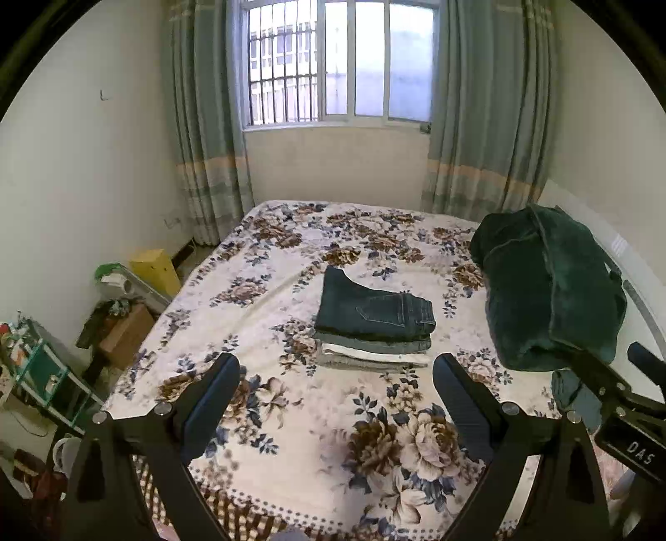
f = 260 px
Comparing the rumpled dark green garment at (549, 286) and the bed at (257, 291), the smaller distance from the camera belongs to the rumpled dark green garment.
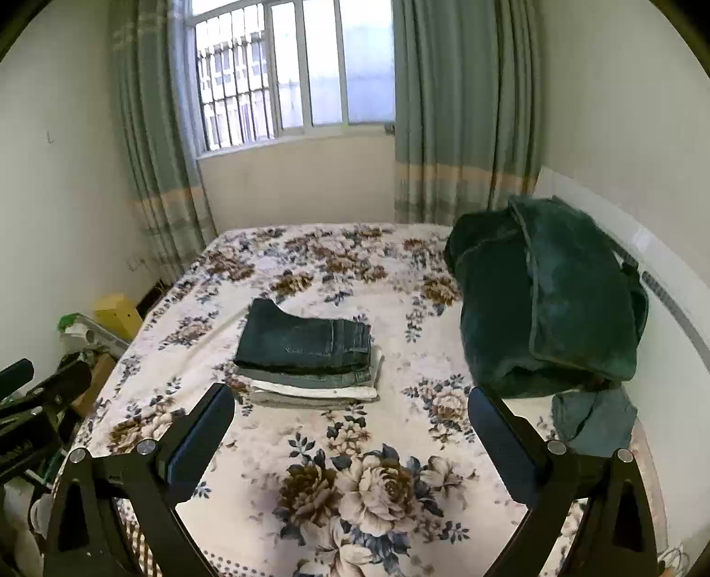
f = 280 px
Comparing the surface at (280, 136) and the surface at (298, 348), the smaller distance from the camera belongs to the surface at (298, 348).
